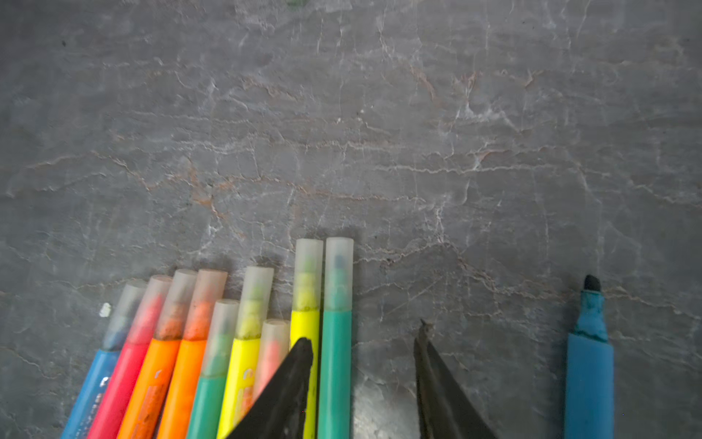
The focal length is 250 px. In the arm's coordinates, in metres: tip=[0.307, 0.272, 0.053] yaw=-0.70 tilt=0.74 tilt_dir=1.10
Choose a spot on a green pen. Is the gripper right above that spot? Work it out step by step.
Green pen: pixel (337, 361)
Spot straight below the gripper: (373, 330)
Offset right in the picture ~ -0.017 m
Offset up in the picture ~ -0.011 m
Picture right, in the arm's axes = (cos(yaw), sin(yaw)) = (cos(-0.70), sin(-0.70)) = (0.765, -0.644)
Picture up, in the arm's axes = (-sin(yaw), cos(yaw)) = (0.644, 0.765)
Move = offset right * picture right + offset up * picture up = -0.017 * (0.765, -0.644) + (-0.011) * (0.644, 0.765) = (-0.020, 0.003) m
Target = tip + move = (0.307, 0.272) + (-0.020, 0.003) = (0.287, 0.275) m
Length of the move = sqrt((-0.020)**2 + 0.003**2) = 0.02022 m
Lined up (within 0.02 m)? 0.02022 >= 0.02, so no
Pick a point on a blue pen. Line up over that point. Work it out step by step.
Blue pen: pixel (589, 379)
Spot straight below the gripper: (373, 330)
Offset right in the picture ~ 0.092 m
Offset up in the picture ~ -0.014 m
Picture right, in the arm's axes = (cos(yaw), sin(yaw)) = (cos(-0.70), sin(-0.70)) = (0.765, -0.644)
Picture up, in the arm's axes = (-sin(yaw), cos(yaw)) = (0.644, 0.765)
Move = offset right * picture right + offset up * picture up = 0.092 * (0.765, -0.644) + (-0.014) * (0.644, 0.765) = (0.061, -0.070) m
Target = tip + move = (0.307, 0.272) + (0.061, -0.070) = (0.368, 0.202) m
Length of the move = sqrt(0.061**2 + (-0.070)**2) = 0.093 m
Already lined up (within 0.02 m)? 0.093 >= 0.02, so no
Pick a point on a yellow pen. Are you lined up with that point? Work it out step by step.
Yellow pen: pixel (304, 326)
Spot straight below the gripper: (373, 330)
Offset right in the picture ~ -0.034 m
Offset up in the picture ~ 0.003 m
Picture right, in the arm's axes = (cos(yaw), sin(yaw)) = (cos(-0.70), sin(-0.70)) = (0.765, -0.644)
Picture up, in the arm's axes = (-sin(yaw), cos(yaw)) = (0.644, 0.765)
Move = offset right * picture right + offset up * picture up = -0.034 * (0.765, -0.644) + 0.003 * (0.644, 0.765) = (-0.024, 0.024) m
Target = tip + move = (0.307, 0.272) + (-0.024, 0.024) = (0.283, 0.296) m
Length of the move = sqrt((-0.024)**2 + 0.024**2) = 0.034 m
Lined up (within 0.02 m)? 0.034 >= 0.02, so no
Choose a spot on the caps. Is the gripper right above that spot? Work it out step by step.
Caps: pixel (258, 289)
Spot straight below the gripper: (373, 330)
Offset right in the picture ~ -0.062 m
Offset up in the picture ~ 0.020 m
Picture right, in the arm's axes = (cos(yaw), sin(yaw)) = (cos(-0.70), sin(-0.70)) = (0.765, -0.644)
Picture up, in the arm's axes = (-sin(yaw), cos(yaw)) = (0.644, 0.765)
Move = offset right * picture right + offset up * picture up = -0.062 * (0.765, -0.644) + 0.020 * (0.644, 0.765) = (-0.035, 0.055) m
Target = tip + move = (0.307, 0.272) + (-0.035, 0.055) = (0.272, 0.327) m
Length of the move = sqrt((-0.035)**2 + 0.055**2) = 0.065 m
Lined up (within 0.02 m)? 0.065 >= 0.02, so no
